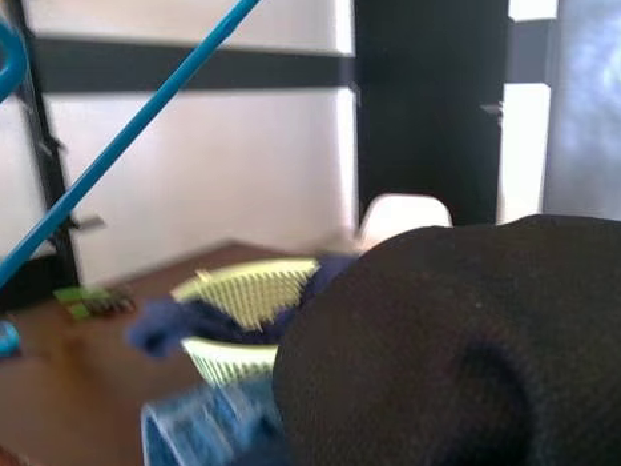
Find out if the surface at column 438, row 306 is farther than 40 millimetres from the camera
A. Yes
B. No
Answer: A. Yes
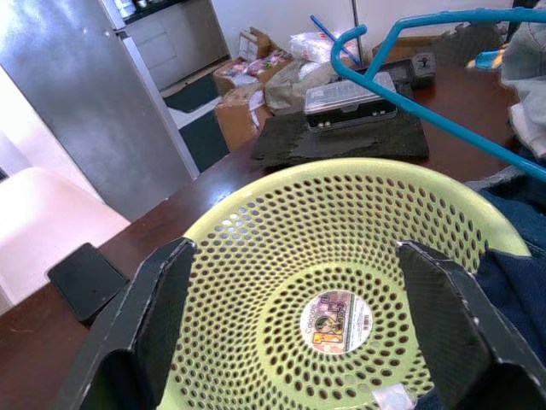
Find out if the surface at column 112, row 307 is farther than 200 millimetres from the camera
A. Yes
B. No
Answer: B. No
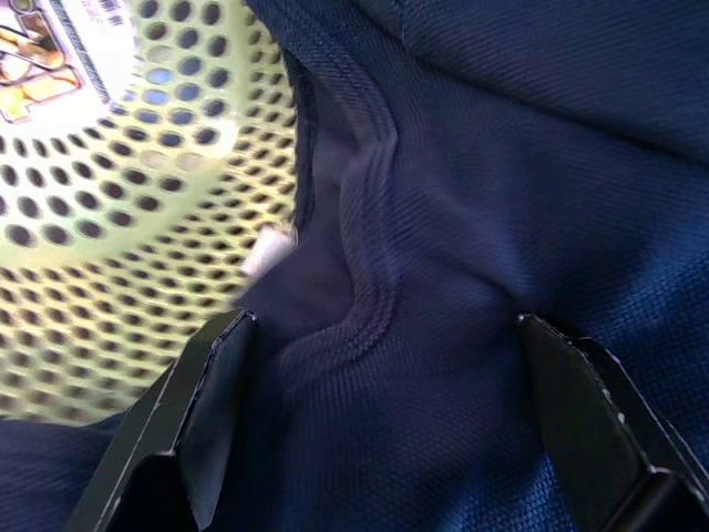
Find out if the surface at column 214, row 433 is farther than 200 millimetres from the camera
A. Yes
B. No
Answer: B. No
